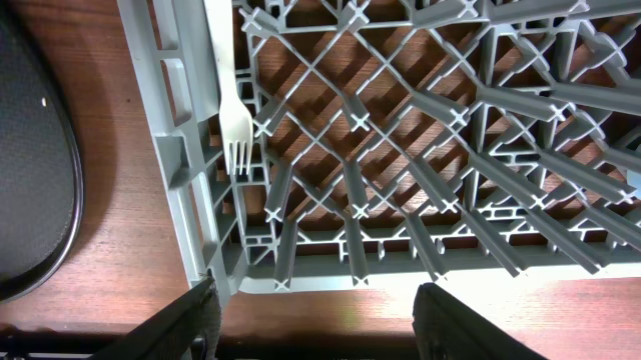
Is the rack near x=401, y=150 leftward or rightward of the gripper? right
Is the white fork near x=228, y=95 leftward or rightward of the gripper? left
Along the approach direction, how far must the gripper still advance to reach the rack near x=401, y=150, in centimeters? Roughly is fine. approx. 17 centimeters
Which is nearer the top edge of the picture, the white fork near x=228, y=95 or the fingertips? the white fork near x=228, y=95
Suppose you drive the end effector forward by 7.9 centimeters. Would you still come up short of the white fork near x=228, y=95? yes
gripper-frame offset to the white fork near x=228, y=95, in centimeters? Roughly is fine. 6 centimeters left / 3 centimeters up / 16 centimeters forward
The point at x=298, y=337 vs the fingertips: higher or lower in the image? lower
